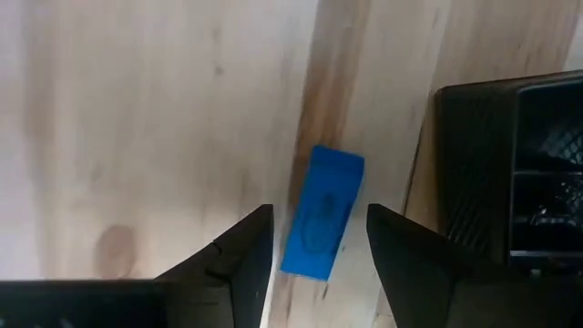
Prompt: If one arm comes in from the left edge of the photo and another from the right, which arm is farther from the organizer at pixel [510, 173], left or right?
Response: left

Prompt: If a hand at the photo's centre reaches for the organizer at pixel [510, 173], does it go left or right?
Response: right

